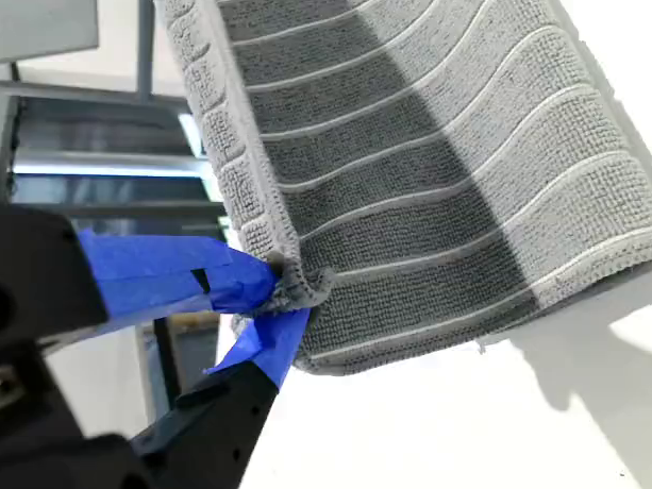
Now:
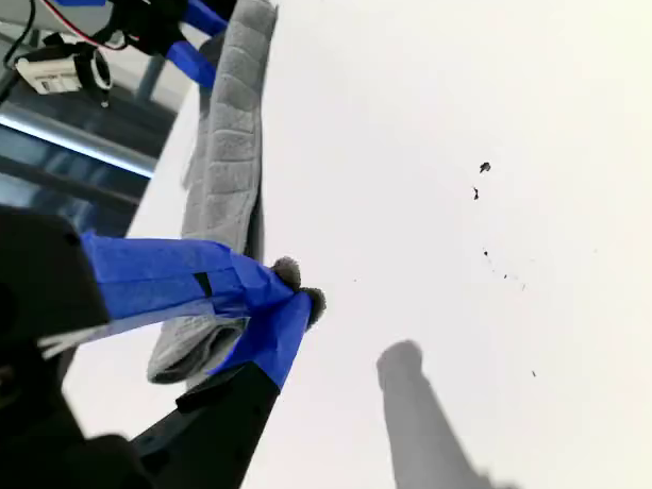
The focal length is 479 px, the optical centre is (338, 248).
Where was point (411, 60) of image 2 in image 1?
out of view
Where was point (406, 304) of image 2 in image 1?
out of view
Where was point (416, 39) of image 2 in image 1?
out of view
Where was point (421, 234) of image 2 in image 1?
out of view
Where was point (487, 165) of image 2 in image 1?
out of view
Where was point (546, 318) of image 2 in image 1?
out of view
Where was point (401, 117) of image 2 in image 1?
out of view
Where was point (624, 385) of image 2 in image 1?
out of view
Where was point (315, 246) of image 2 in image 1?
out of view
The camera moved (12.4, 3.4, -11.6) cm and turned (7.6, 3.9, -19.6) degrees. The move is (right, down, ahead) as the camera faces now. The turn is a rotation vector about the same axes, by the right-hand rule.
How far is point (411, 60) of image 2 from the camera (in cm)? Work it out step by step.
In image 1: out of view, so can't triangulate
Estimated depth ≈ 20.3 cm
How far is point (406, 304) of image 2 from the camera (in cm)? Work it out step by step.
In image 1: out of view, so can't triangulate
Estimated depth ≈ 15.9 cm
